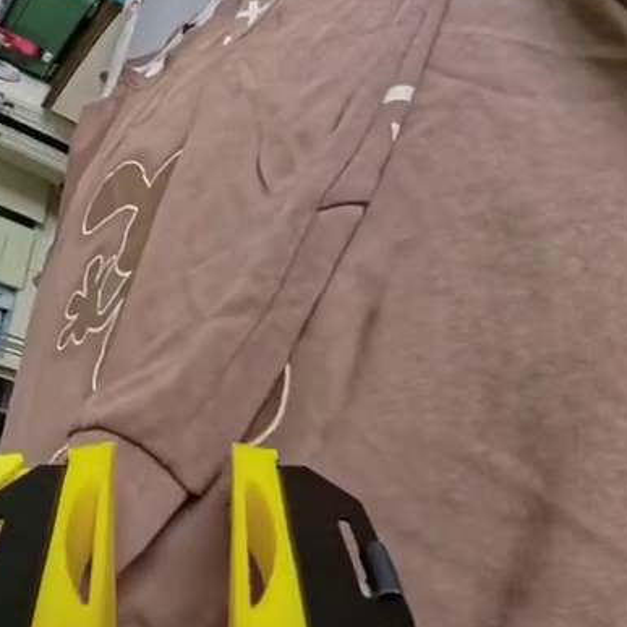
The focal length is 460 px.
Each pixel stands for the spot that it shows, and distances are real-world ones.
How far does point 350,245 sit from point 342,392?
0.06 m

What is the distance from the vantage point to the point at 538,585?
0.313ft

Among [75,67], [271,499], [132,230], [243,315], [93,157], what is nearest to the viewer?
[271,499]

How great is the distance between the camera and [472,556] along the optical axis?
108 millimetres

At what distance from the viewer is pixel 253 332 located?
0.603 ft

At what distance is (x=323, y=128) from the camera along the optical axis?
23.4 centimetres

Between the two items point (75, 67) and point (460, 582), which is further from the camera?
point (75, 67)

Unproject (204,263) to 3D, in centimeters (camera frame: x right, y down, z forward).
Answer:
(-5.8, -2.8, 25.1)

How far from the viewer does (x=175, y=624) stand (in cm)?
14.1

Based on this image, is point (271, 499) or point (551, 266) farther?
point (551, 266)

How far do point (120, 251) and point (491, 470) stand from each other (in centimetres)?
32.4

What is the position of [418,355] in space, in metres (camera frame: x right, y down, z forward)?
(0.033, 0.012, 0.148)

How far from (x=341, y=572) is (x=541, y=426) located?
70 mm

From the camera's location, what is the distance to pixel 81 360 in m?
0.32

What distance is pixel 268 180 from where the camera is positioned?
9.65 inches

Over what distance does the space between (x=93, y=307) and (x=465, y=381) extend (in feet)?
1.01

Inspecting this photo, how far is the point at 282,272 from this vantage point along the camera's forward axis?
193 mm

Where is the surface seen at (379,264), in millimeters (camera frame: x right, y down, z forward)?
(25, -18, 177)

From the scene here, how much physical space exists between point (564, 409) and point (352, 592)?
77 mm

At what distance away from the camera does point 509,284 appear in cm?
14.3

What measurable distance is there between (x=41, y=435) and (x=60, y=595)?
0.33m

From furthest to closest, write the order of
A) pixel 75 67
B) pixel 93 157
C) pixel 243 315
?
pixel 75 67
pixel 93 157
pixel 243 315

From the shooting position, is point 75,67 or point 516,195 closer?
point 516,195
